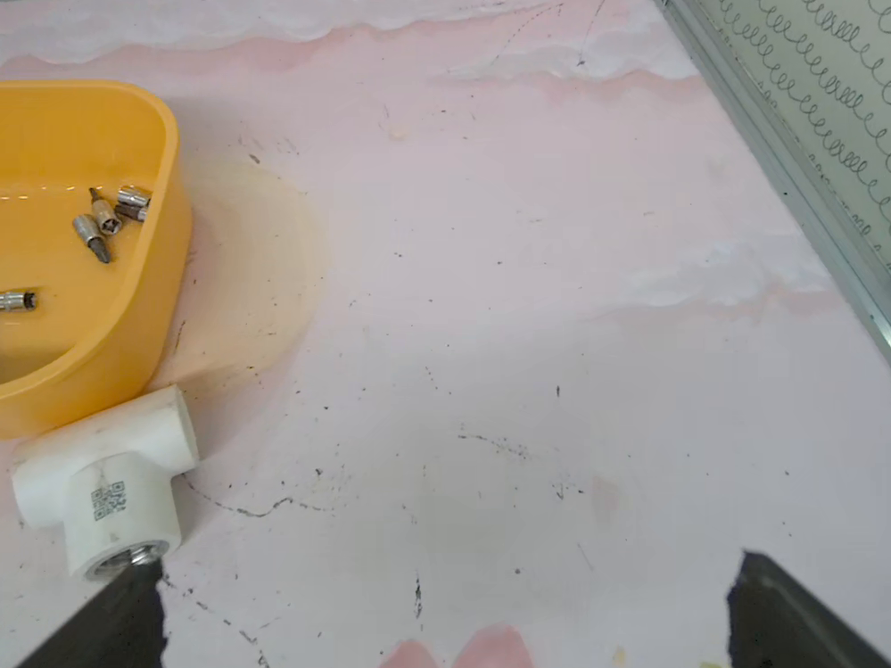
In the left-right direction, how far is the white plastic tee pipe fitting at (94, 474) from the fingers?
13.1 cm to the left
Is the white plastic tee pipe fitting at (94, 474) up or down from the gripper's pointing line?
down
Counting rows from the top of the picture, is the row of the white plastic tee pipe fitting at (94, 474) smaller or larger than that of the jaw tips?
smaller
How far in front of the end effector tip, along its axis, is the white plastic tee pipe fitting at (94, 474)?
10.1 cm
